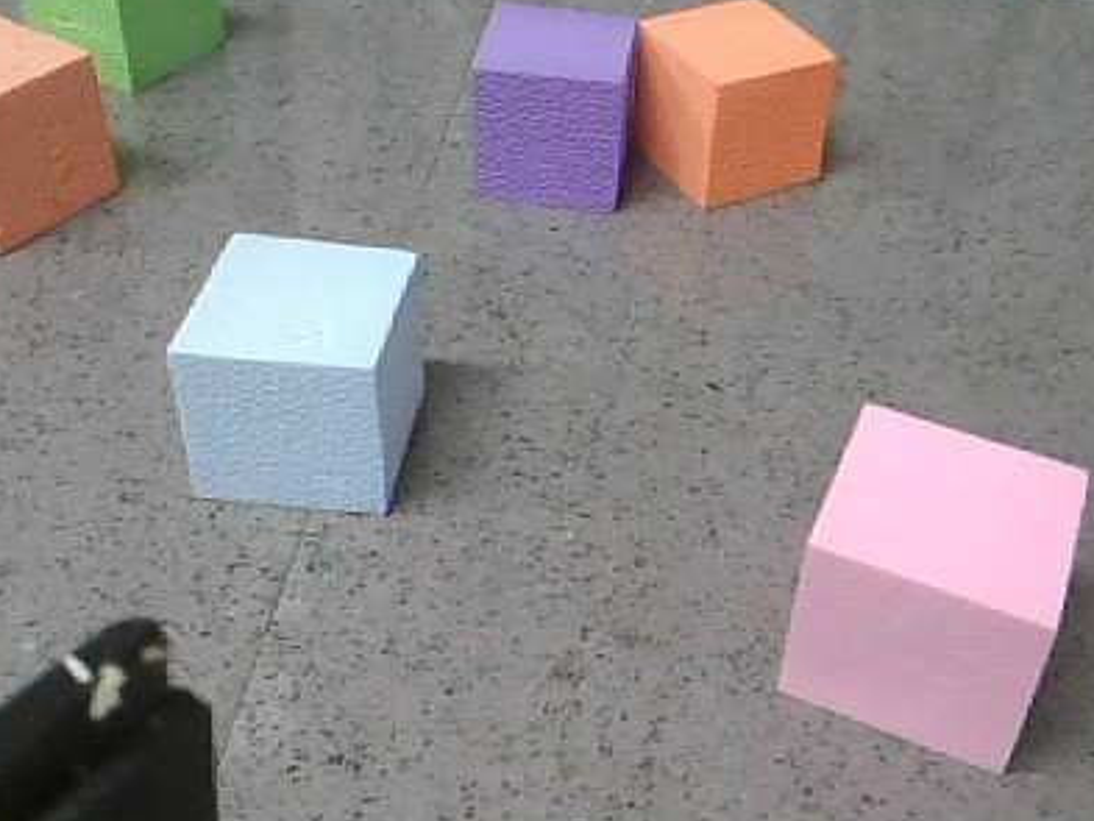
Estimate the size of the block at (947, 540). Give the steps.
Actual size ≈ 8.2 cm
Edges: (884, 731), (981, 438)
Size in pixels = √((981 - 884)² + (731 - 438)²) = 309 px
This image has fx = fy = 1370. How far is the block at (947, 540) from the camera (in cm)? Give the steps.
Distance from the camera = focal length · actual size / size in pixels = 1370 · 8.2 / 309 = 36.4 cm
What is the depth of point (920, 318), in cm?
51.6
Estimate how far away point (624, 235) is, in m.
0.55
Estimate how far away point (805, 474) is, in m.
0.45
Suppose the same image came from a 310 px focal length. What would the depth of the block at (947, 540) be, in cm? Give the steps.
Distance from the camera = focal length · actual size / size in pixels = 310 · 8.2 / 309 = 8.2 cm
